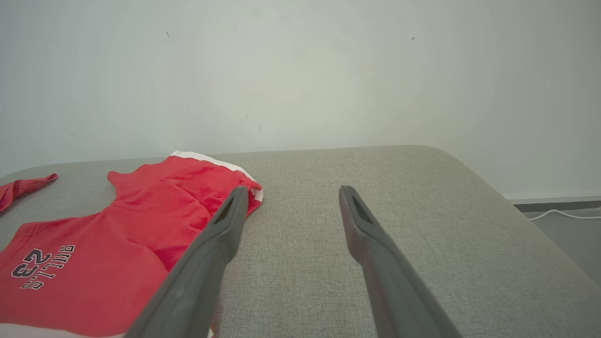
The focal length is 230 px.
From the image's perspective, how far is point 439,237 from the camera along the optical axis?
10.44 inches

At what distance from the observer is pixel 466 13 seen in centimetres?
47.7

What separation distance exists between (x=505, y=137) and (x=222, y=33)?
778 millimetres

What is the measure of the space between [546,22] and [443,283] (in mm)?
650

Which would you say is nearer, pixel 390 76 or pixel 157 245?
pixel 157 245

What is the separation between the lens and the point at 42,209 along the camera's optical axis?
0.338 metres

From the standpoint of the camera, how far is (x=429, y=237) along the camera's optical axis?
0.266 meters

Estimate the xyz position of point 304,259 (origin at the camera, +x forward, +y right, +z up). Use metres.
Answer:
(0.245, 0.006, -0.099)

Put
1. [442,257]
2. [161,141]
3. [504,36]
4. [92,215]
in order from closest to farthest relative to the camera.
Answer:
[442,257], [92,215], [504,36], [161,141]

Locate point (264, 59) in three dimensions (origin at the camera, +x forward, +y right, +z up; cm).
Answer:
(53.8, -8.0, 25.3)

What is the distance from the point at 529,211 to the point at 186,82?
1124 mm

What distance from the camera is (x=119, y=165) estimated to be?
0.470 metres

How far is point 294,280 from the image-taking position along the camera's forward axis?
8.98 inches

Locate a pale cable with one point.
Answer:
[581, 218]

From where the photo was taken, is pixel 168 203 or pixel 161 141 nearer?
pixel 168 203

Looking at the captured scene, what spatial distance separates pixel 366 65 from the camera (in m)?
0.537

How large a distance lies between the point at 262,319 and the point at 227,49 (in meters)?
0.541

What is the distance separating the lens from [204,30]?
0.512 m
